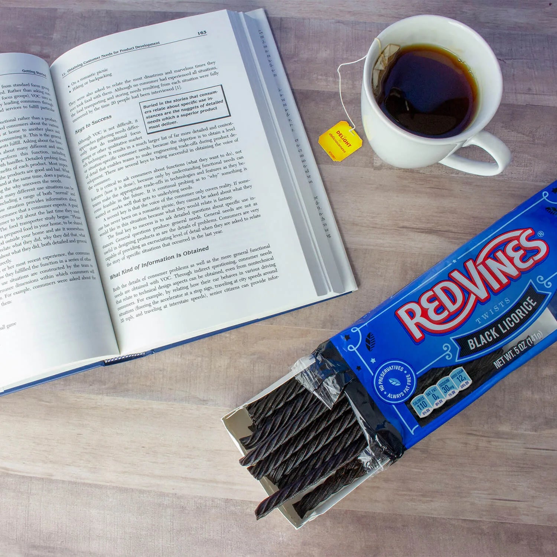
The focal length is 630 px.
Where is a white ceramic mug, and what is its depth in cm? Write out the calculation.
Position in the image: (437, 147)
Edge pixels: (426, 15), (446, 165)
Size in the image = √((446 − 426)² + (165 − 15)²) = 151 px
Real size ≈ 10.2 cm
Depth = focal length × real size / size in the image = 630 × 10.2 / 151 = 42.6 cm
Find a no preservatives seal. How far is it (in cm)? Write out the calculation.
Position in the image: (394, 381)
Edge pixels: (390, 403), (399, 360)
Size in the image = √((399 − 390)² + (403 − 360)²) = 44 px
Real size ≈ 3.0 cm
Depth = focal length × real size / size in the image = 630 × 3.0 / 44 = 43.0 cm
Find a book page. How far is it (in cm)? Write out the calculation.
Position in the image: (179, 181)
Edge pixels: (134, 31), (221, 326)
Size in the image = √((221 − 134)² + (326 − 31)²) = 308 px
Real size ≈ 22.4 cm
Depth = focal length × real size / size in the image = 630 × 22.4 / 308 = 45.8 cm
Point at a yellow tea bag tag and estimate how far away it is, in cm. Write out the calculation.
Position in the image: (340, 141)
Edge pixels: (321, 146), (358, 135)
Size in the image = √((358 − 321)² + (146 − 135)²) = 39 px
Real size ≈ 3.0 cm
Depth = focal length × real size / size in the image = 630 × 3.0 / 39 = 48.5 cm
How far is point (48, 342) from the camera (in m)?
0.43
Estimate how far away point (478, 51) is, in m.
0.42
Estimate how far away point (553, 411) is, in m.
0.48
